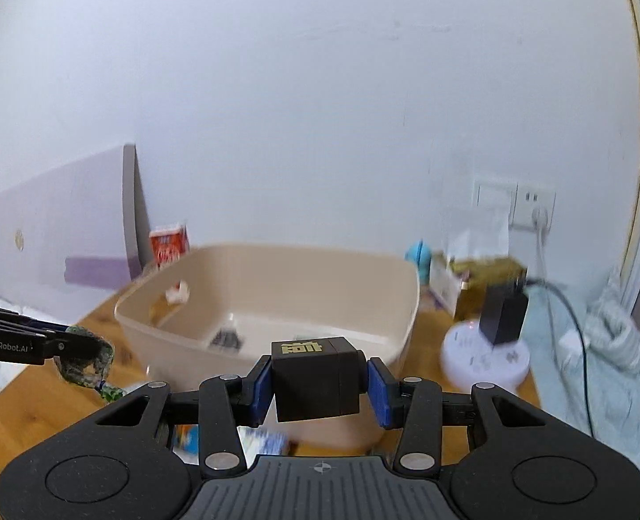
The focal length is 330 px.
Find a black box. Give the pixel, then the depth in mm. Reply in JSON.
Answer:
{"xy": [316, 382], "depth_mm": 124}

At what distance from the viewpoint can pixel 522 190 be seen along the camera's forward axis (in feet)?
1.73

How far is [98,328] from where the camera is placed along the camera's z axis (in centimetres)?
46.6

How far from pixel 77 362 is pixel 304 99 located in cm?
56.1

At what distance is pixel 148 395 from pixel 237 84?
66.5 cm

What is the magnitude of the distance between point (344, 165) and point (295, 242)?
0.20 metres

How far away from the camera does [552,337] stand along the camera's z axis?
44.1 centimetres

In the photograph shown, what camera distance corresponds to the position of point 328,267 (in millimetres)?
399

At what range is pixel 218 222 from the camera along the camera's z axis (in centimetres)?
73.7

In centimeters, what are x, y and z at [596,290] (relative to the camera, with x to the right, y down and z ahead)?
(60.6, 5.0, 53.5)

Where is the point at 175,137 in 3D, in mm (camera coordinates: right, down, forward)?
(-331, -288, 679)

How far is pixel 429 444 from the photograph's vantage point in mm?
59

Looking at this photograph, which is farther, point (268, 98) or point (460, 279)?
point (268, 98)

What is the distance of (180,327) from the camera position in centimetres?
39.5

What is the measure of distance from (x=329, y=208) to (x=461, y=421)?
591 mm

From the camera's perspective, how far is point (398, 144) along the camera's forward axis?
568 mm

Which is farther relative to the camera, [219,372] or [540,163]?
[540,163]

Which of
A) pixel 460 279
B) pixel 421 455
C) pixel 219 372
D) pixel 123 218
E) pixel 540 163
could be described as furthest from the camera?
pixel 123 218
